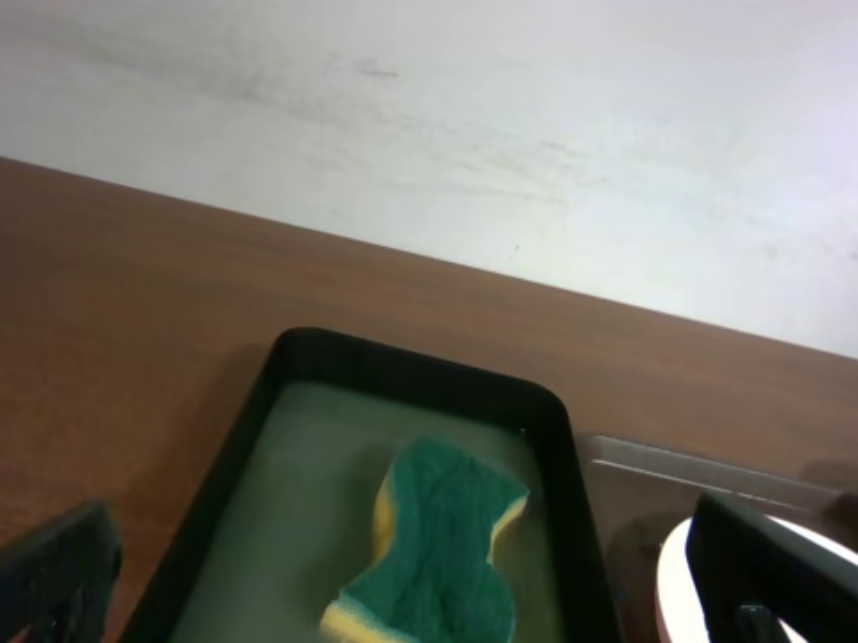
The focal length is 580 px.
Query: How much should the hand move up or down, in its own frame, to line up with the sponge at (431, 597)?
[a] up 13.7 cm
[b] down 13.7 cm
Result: b
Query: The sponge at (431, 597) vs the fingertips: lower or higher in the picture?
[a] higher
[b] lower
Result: b
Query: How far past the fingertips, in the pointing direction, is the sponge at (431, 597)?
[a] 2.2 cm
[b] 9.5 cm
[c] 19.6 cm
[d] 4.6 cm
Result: b
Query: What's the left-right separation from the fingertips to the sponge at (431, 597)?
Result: right 1.1 cm
